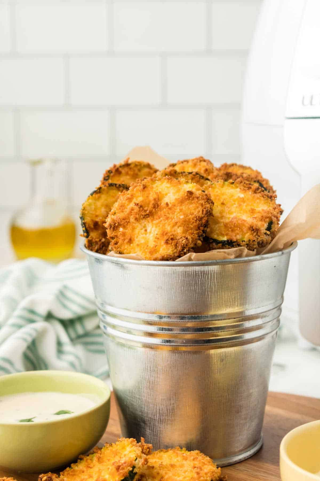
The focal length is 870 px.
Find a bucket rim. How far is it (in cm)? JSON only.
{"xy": [187, 262], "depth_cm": 45.8}
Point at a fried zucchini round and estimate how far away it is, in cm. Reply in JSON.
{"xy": [235, 212], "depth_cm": 48.6}
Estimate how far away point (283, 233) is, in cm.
50.0
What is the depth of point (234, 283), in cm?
47.1
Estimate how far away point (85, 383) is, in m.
0.529
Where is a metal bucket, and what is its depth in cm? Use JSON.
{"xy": [192, 347], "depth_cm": 48.0}
